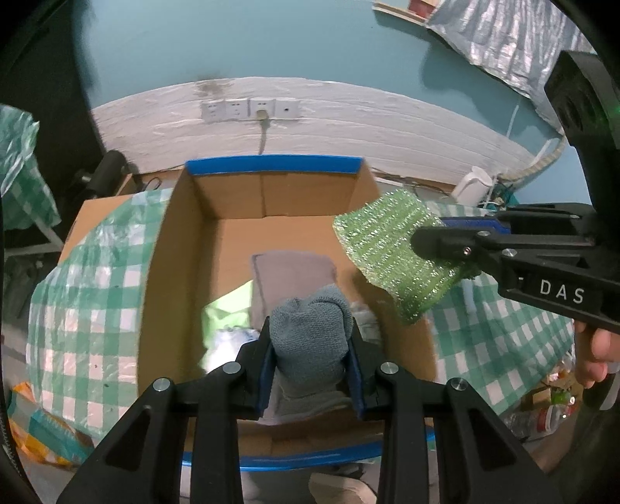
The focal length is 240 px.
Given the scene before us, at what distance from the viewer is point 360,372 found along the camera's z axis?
3.09 inches

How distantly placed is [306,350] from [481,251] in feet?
0.31

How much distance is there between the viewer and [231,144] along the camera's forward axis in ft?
2.62

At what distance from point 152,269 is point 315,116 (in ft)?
2.55

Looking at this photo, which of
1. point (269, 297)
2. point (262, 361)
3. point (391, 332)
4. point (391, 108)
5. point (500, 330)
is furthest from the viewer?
point (391, 108)

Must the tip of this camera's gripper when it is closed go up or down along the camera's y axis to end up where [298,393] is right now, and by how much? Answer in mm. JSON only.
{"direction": "down", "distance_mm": 26}

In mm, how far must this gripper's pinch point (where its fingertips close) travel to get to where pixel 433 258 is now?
85

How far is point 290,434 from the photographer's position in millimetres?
204

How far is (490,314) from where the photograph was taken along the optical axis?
0.32 m

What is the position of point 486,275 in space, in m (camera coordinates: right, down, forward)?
(0.347, 0.027, 0.370)

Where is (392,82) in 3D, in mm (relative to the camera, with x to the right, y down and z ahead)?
(285, -606, 603)

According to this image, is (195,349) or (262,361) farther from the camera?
(195,349)

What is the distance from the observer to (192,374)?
0.22m

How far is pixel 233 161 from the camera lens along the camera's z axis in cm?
25.9

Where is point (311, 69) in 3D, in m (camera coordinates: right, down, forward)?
(0.010, -0.606, 0.570)

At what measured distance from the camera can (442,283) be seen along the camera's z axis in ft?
0.42

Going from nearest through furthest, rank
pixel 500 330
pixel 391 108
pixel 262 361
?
pixel 262 361
pixel 500 330
pixel 391 108

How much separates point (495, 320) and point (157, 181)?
1211 millimetres

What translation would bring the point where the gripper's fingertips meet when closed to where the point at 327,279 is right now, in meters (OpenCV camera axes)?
(0.023, -0.014, 0.145)

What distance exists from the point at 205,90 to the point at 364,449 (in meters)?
0.92

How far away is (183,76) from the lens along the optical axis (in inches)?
20.51

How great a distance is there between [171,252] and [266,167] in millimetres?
151

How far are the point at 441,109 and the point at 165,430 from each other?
1.05 meters

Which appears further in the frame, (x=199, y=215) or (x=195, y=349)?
(x=199, y=215)

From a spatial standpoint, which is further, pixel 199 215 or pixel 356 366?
pixel 199 215

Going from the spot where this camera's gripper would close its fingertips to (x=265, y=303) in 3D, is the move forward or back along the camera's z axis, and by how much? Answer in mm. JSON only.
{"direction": "forward", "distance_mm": 127}
